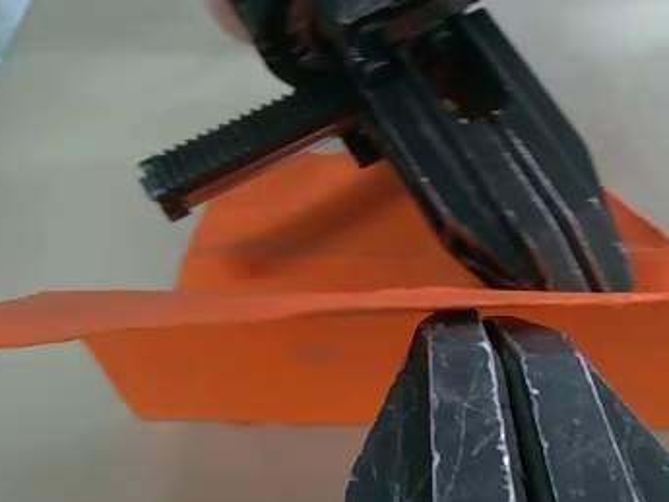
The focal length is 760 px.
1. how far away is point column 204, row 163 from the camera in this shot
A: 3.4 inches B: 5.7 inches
B
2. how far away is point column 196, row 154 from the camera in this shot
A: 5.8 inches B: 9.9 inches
A
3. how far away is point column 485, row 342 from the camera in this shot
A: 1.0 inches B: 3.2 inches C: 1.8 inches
B
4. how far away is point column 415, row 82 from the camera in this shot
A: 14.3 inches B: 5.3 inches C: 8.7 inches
B
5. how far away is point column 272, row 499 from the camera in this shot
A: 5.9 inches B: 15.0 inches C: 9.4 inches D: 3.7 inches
A
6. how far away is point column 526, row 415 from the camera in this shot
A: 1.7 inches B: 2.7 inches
B
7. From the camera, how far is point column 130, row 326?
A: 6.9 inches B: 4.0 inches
B
